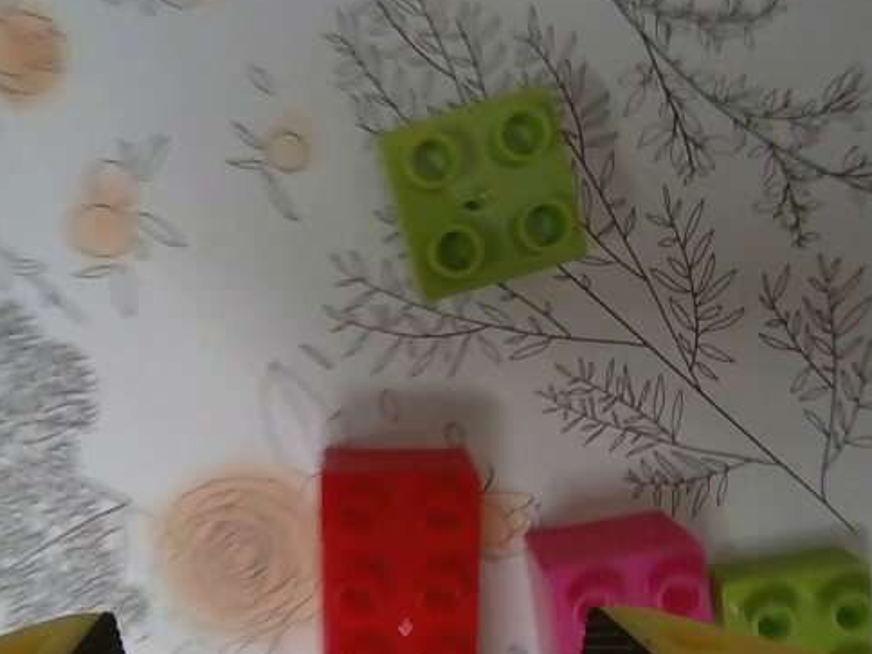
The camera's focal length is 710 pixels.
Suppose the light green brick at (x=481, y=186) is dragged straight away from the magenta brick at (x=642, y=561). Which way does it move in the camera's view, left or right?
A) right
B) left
B)
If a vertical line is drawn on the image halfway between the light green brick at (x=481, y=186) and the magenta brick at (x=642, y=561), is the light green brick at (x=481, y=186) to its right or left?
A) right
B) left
B)
